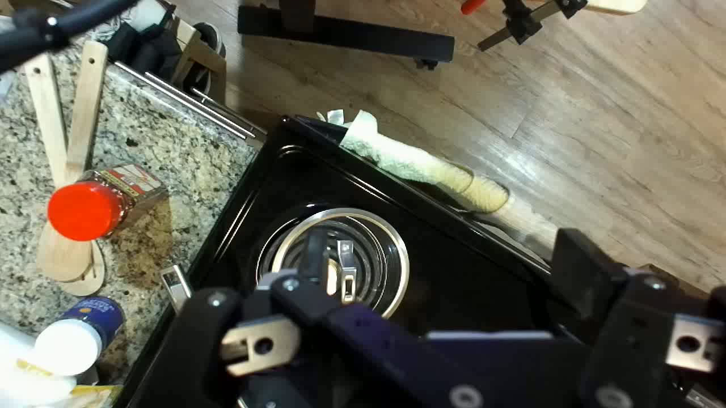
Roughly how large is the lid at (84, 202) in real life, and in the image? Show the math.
Physical size ≈ 5.6 cm
Edges: (84, 181), (84, 240)
Apparent size = 240 − 181 = 59 px
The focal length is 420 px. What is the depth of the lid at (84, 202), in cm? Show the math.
Depth = focal length × physical size / apparent size = 420 × 5.6 / 59 = 39.9 cm
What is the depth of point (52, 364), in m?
0.478
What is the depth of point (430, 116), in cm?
147.5
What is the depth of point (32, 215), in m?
0.518
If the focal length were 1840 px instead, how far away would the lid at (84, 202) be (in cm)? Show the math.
Depth = focal length × physical size / apparent size = 1840 × 5.6 / 59 = 174.6 cm
